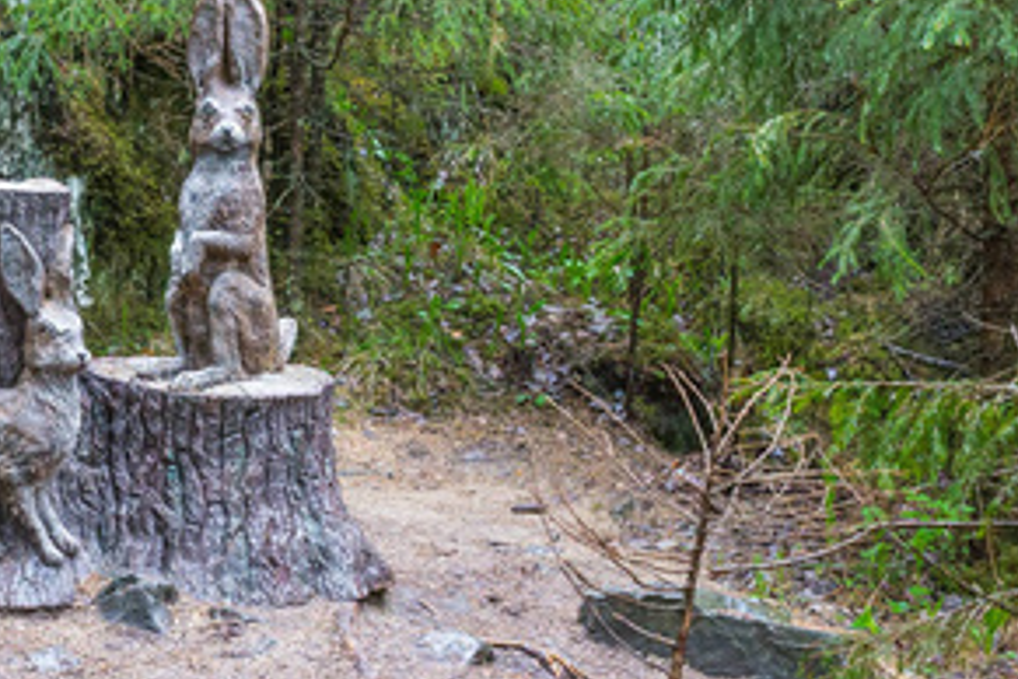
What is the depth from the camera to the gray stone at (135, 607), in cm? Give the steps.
Edges: (94, 598), (171, 618)
Real span across the line of sight ≈ 26.2 cm
Span in pixels = √((171 - 94)² + (618 - 598)²) = 80 px
Focal length ≈ 1220 px
Distance = focal length × real span / span in pixels = 1220 × 26.2 / 80 = 399.6 cm
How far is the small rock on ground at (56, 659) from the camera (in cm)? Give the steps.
Edges: (26, 660), (80, 660)
Real span across the line of sight ≈ 16.0 cm
Span in pixels = 80 - 26 = 54 px
Distance = focal length × real span / span in pixels = 1220 × 16.0 / 54 = 361.5 cm
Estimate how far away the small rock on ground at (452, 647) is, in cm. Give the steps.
Edges: (420, 640), (493, 654)
Real span across the line of sight ≈ 25.2 cm
Span in pixels = √((493 - 420)² + (654 - 640)²) = 74 px
Distance = focal length × real span / span in pixels = 1220 × 25.2 / 74 = 415.5 cm
